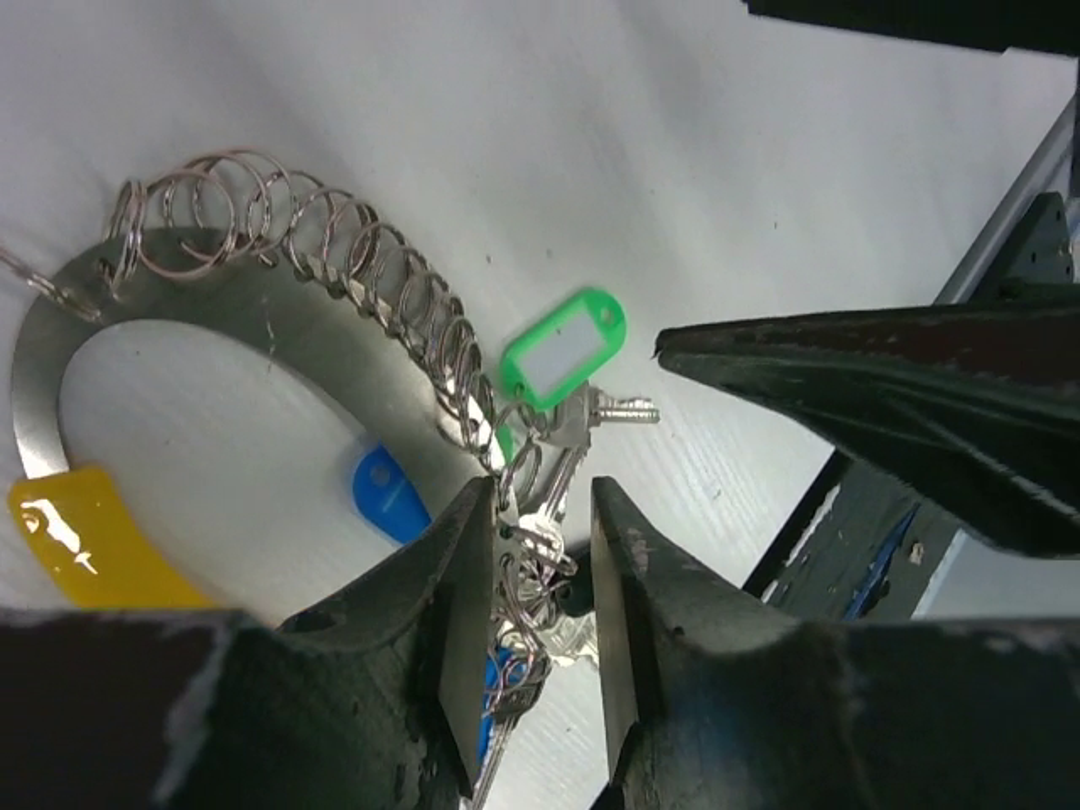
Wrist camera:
<question>How wide does the green-tagged key measure?
A: 2cm B: 1cm</question>
<answer>A</answer>
<question>The yellow tag and the green-tagged key: which one is nearer to the camera?
A: the green-tagged key B: the yellow tag</question>
<answer>B</answer>
<question>Judging from the image, how far is the yellow tag located at x=73, y=518 from the green-tagged key located at x=579, y=336?
A: 13cm B: 37cm C: 63cm D: 22cm</question>
<answer>A</answer>
